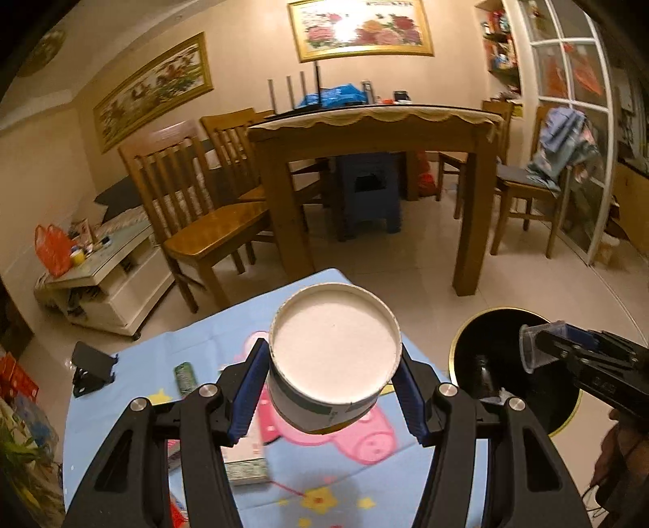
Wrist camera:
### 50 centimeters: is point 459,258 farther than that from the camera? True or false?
True.

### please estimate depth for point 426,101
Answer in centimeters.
~167.8 centimeters.

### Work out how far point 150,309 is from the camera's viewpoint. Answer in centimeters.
~118.5 centimeters.

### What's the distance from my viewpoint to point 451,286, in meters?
~1.063 meters.

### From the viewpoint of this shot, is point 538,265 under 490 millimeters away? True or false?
False.

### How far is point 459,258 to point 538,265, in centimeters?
~66.0 centimeters.

